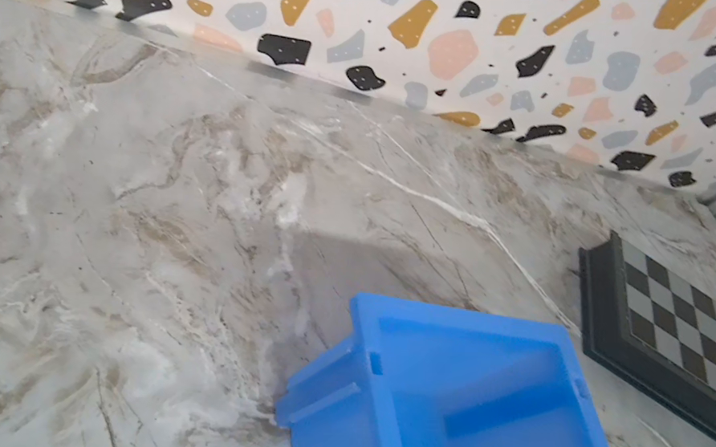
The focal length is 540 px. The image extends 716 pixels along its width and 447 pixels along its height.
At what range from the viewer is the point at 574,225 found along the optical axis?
2.207 ft

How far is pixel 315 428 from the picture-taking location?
333mm

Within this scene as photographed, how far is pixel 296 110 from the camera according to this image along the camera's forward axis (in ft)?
1.700

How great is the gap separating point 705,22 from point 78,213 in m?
0.629

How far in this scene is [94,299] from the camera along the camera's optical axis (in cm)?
32.5

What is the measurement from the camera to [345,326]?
43.3 cm

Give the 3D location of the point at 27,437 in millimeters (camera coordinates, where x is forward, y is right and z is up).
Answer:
(270, -183, -114)

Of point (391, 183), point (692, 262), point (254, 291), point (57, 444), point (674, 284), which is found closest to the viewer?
point (57, 444)

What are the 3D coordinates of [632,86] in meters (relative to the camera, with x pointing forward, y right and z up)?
(0.697, 0.289, 0.145)

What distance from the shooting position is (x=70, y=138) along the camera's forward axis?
1.201 ft

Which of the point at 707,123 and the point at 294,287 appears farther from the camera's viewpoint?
the point at 707,123

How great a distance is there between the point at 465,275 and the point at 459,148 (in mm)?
153

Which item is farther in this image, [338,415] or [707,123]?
[707,123]

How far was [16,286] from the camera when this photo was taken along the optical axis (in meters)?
0.299

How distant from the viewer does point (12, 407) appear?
271 millimetres

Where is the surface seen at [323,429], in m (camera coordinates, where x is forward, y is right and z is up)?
(0.326, -0.024, -0.112)

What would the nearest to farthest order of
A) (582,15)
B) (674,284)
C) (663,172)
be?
(582,15), (674,284), (663,172)

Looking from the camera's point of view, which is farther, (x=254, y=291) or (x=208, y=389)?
(x=254, y=291)

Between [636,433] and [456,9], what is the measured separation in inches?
15.29

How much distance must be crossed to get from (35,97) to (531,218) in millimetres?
505

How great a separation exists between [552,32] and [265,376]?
0.444m

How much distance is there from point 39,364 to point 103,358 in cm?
3.9

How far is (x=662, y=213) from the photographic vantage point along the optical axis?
78.9 centimetres
